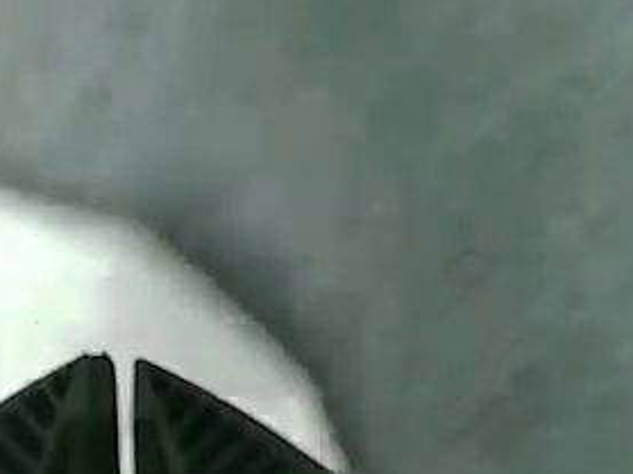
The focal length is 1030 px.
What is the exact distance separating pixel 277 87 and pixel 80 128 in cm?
5.8

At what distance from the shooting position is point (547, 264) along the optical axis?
29.4cm

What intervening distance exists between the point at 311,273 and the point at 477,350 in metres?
0.049

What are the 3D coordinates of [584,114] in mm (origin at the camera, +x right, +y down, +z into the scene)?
(71, -33, 292)

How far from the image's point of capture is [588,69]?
29.2 centimetres

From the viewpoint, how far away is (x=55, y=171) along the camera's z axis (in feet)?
0.965

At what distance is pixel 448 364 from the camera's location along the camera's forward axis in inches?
11.62

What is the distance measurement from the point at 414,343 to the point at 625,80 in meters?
0.090

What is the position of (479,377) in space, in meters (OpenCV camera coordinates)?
(0.044, 0.038, 0.295)

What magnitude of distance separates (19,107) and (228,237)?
0.072 meters

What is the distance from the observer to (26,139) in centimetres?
29.4

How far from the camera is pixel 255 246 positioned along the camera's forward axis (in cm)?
29.5

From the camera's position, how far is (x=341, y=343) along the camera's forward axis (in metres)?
0.296

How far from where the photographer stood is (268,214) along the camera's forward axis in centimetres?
29.5

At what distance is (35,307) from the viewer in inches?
11.29

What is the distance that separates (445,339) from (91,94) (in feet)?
0.399

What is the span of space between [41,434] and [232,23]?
0.198 meters

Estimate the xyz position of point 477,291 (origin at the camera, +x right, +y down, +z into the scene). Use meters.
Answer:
(0.043, 0.015, 0.294)
